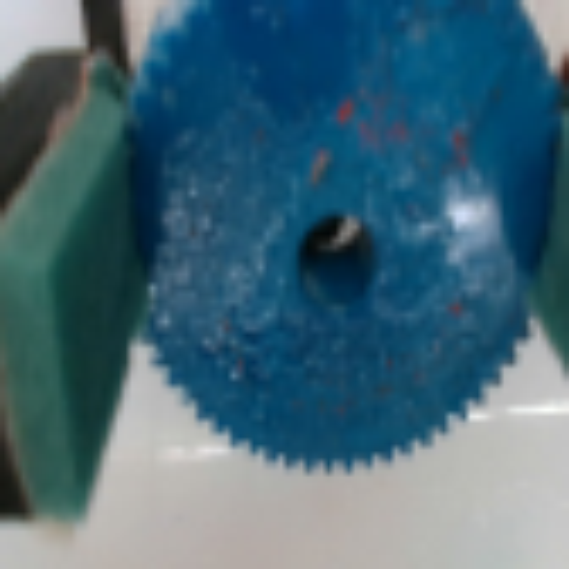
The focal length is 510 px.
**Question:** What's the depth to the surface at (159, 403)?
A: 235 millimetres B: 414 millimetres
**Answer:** B

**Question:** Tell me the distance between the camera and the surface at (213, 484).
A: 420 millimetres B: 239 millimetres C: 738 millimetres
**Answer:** A

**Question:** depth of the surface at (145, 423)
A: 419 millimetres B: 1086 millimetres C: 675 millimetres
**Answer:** A

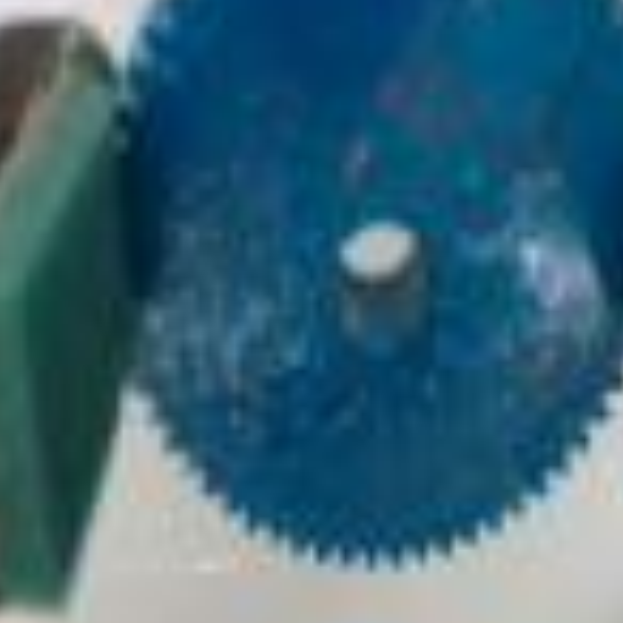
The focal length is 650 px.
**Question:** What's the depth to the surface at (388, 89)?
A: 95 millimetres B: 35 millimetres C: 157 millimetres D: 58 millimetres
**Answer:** A

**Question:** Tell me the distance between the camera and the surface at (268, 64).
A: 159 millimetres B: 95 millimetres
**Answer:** B

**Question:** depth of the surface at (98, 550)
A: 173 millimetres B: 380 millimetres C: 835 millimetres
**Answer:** B

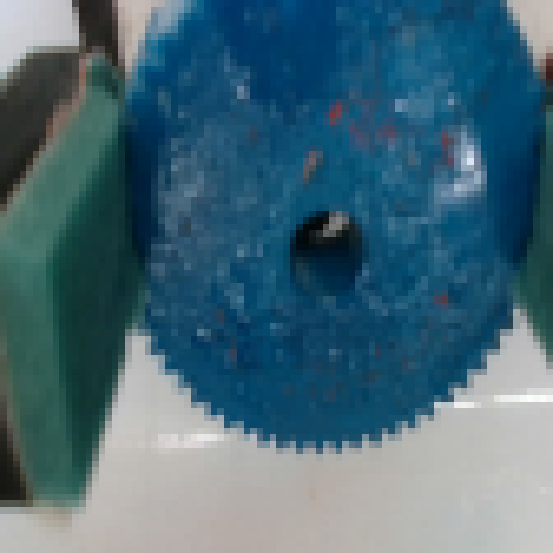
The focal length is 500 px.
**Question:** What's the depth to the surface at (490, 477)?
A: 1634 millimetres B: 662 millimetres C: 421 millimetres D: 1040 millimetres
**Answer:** C

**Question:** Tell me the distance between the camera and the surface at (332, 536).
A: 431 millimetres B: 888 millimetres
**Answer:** A

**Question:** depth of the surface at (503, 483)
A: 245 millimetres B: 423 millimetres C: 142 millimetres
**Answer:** B

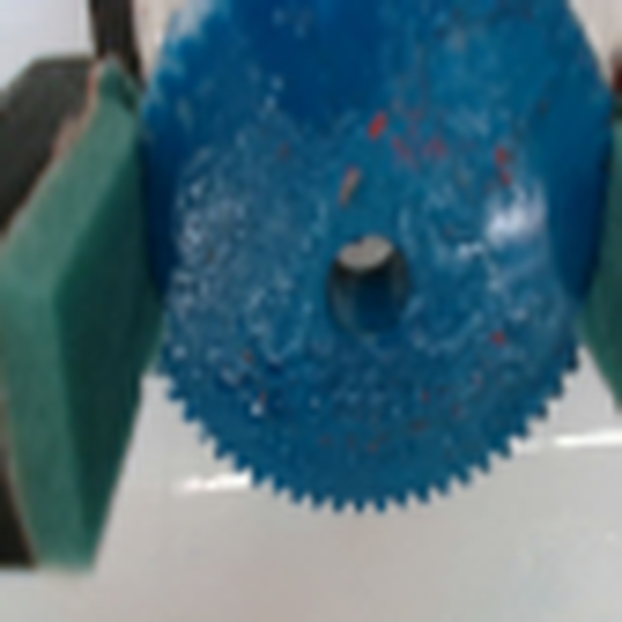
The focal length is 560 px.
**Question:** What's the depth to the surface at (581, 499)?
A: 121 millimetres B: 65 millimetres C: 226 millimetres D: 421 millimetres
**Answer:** D

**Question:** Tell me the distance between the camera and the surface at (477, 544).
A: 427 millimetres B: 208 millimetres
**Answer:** A

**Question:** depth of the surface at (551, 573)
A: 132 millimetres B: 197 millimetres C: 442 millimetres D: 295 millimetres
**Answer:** C

